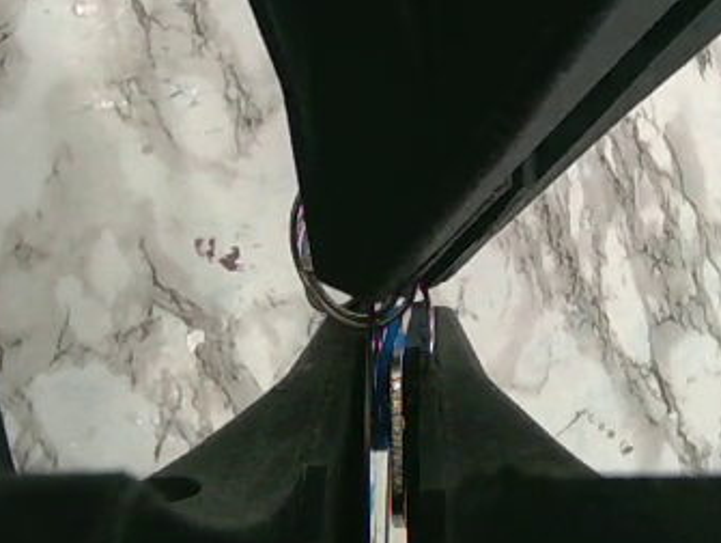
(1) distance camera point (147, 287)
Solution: Approx. 334mm
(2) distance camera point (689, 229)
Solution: Approx. 452mm
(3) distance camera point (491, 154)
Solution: Approx. 84mm
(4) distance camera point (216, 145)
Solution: Approx. 342mm
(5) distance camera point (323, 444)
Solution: Approx. 87mm
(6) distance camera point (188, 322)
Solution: Approx. 341mm
